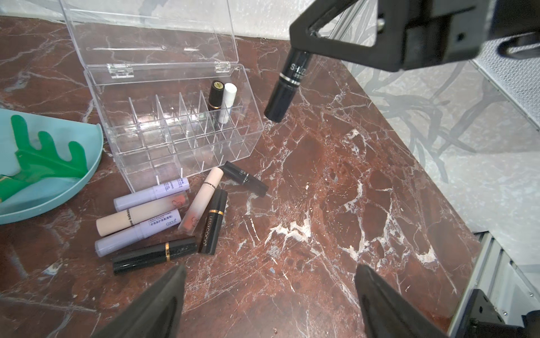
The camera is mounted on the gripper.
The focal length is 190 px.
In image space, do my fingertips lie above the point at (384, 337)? yes
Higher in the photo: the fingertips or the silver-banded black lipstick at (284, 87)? the silver-banded black lipstick at (284, 87)
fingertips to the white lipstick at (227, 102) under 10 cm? no
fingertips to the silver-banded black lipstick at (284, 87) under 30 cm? yes
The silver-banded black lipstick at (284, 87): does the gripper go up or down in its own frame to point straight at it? up
